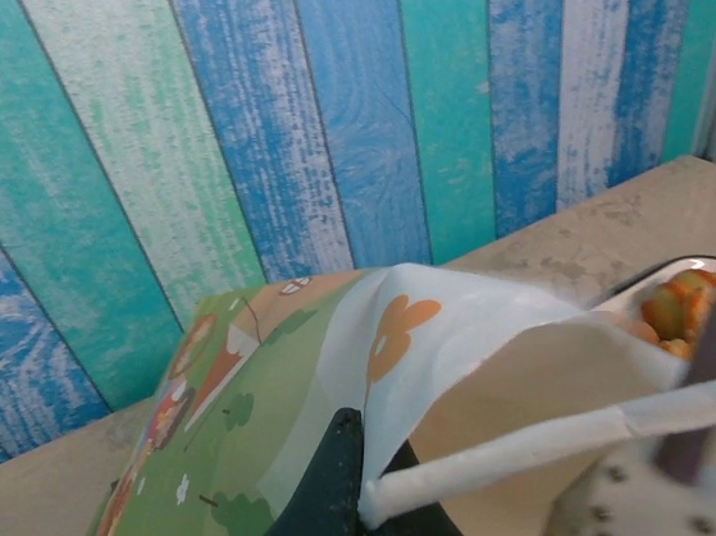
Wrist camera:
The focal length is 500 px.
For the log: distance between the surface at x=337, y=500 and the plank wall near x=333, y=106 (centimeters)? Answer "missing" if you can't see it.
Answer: approximately 43.6 centimeters
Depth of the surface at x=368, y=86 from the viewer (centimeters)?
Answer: approximately 46.4 centimeters
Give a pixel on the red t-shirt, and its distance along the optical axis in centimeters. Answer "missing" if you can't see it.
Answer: missing
